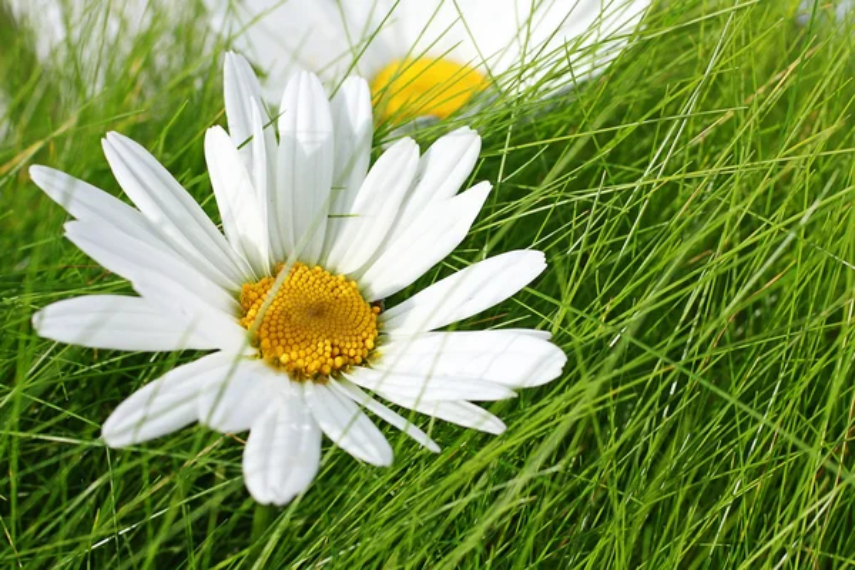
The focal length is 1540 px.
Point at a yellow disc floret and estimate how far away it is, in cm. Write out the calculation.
Position in the image: (311, 322)
Edge pixels: (241, 305), (376, 337)
Size in pixels = √((376 - 241)² + (337 - 305)²) = 139 px
True size ≈ 1.7 cm
Distance from the camera = focal length × true size / size in pixels = 1540 × 1.7 / 139 = 18.8 cm
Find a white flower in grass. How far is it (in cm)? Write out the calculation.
Position in the image: (299, 285)
Edge pixels: (69, 238), (565, 358)
Size in pixels = √((565 - 69)² + (358 - 238)²) = 510 px
True size ≈ 6.2 cm
Distance from the camera = focal length × true size / size in pixels = 1540 × 6.2 / 510 = 18.7 cm
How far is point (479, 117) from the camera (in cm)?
22.3
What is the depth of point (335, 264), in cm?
20.4
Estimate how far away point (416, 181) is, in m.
0.202
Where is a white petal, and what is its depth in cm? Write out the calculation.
Position in the image: (304, 168)
Edge pixels: (301, 260), (307, 73)
Size in pixels = √((307 - 301)² + (260 - 73)²) = 187 px
True size ≈ 2.4 cm
Distance from the camera = focal length × true size / size in pixels = 1540 × 2.4 / 187 = 19.8 cm
